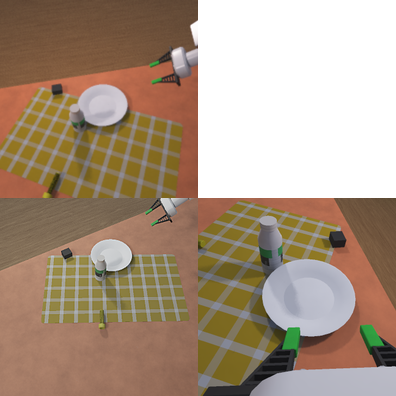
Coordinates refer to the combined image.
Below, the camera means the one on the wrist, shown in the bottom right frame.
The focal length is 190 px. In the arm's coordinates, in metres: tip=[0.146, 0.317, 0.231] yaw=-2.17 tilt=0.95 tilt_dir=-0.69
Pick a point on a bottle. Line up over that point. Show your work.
Bottle: at (270, 245)
Spot straight below the gripper: (311, 378)
Error right in the image: about -0.084 m
Error up in the image: about 0.203 m
Image right, in the arm's axes = (cos(yaw), sin(yaw)) = (cos(-2.17), sin(-2.17)) = (-0.564, -0.826)
Image up, in the arm's axes = (-sin(yaw), cos(yaw)) = (0.826, -0.564)
Move = error right * image right + error up * image up = -0.084 * (-0.564, -0.826) + 0.203 * (0.826, -0.564) = (0.215, -0.045) m
Goal = tip + move = (0.146, 0.317) + (0.215, -0.045) = (0.361, 0.272) m
Distance to move = sqrt(0.215^2 + (-0.045)^2) = 0.220 m
Lined up before moving (within 0.02 m)? 0.220 >= 0.02, so no
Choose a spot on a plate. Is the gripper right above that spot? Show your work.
Plate: at (309, 297)
Spot straight below the gripper: (311, 378)
Error right in the image: about -0.005 m
Error up in the image: about 0.147 m
Image right, in the arm's axes = (cos(yaw), sin(yaw)) = (cos(-2.17), sin(-2.17)) = (-0.564, -0.826)
Image up, in the arm's axes = (-sin(yaw), cos(yaw)) = (0.826, -0.564)
Move = error right * image right + error up * image up = -0.005 * (-0.564, -0.826) + 0.147 * (0.826, -0.564) = (0.124, -0.079) m
Goal = tip + move = (0.146, 0.317) + (0.124, -0.079) = (0.270, 0.238) m
Distance to move = sqrt(0.124^2 + (-0.079)^2) = 0.147 m
Lined up (within 0.02 m)? 0.147 >= 0.02, so no
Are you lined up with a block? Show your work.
Block: at (337, 239)
Spot straight below the gripper: (311, 378)
Error right in the image: about 0.065 m
Error up in the image: about 0.314 m
Image right, in the arm's axes = (cos(yaw), sin(yaw)) = (cos(-2.17), sin(-2.17)) = (-0.564, -0.826)
Image up, in the arm's axes = (-sin(yaw), cos(yaw)) = (0.826, -0.564)
Move = error right * image right + error up * image up = 0.065 * (-0.564, -0.826) + 0.314 * (0.826, -0.564) = (0.223, -0.231) m
Goal = tip + move = (0.146, 0.317) + (0.223, -0.231) = (0.369, 0.086) m
Distance to move = sqrt(0.223^2 + (-0.231)^2) = 0.321 m
Lined up (within 0.02 m)? 0.321 >= 0.02, so no
